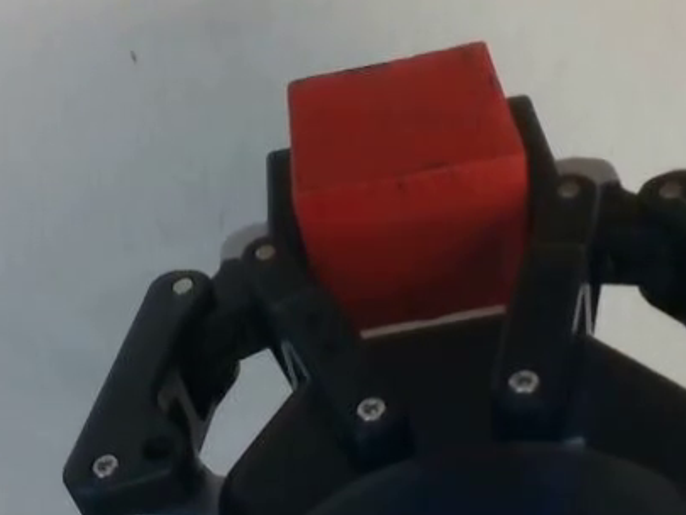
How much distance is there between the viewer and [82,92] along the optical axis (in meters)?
0.43

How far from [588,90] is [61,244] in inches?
9.59

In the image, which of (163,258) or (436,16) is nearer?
(436,16)

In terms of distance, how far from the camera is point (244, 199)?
0.46 meters

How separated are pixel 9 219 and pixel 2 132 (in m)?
0.05

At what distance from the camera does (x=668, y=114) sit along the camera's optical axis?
44.6cm

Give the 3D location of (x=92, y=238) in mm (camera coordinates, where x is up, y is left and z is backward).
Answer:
(9, 117, -474)

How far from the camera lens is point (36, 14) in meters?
0.41

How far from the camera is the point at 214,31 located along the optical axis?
1.357ft

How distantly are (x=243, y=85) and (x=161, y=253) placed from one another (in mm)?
97

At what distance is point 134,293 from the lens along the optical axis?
49.8 cm

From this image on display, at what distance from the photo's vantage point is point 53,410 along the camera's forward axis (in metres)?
0.55

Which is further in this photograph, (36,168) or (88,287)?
(88,287)

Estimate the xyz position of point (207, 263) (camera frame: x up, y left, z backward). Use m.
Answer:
(-0.003, 0.064, -0.487)

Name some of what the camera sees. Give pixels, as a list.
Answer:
- cube (410, 180)

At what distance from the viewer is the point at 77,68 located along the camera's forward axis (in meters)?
0.42

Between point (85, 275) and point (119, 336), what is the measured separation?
0.04m

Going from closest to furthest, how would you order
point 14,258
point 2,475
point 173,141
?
point 173,141 → point 14,258 → point 2,475
